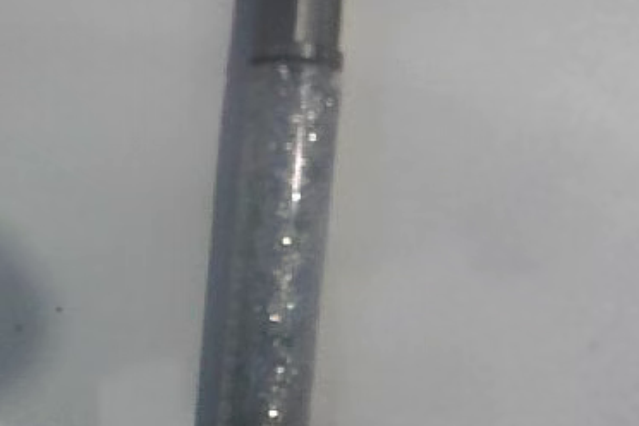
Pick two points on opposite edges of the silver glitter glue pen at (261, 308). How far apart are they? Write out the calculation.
True size ≈ 1.8 cm
Opposite edges: (207, 303), (318, 314)
Size in the image = √((318 - 207)² + (314 - 303)²) = 112 px
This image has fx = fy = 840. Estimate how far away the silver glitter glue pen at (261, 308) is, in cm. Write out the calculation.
Depth = focal length · true size / size in the image = 840 · 1.8 / 112 = 13.5 cm
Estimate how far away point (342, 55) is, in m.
0.131
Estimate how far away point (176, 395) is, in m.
0.138
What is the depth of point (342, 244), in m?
0.135
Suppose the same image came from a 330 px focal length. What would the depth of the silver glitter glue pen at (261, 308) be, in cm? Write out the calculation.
Depth = focal length · true size / size in the image = 330 · 1.8 / 112 = 5.3 cm
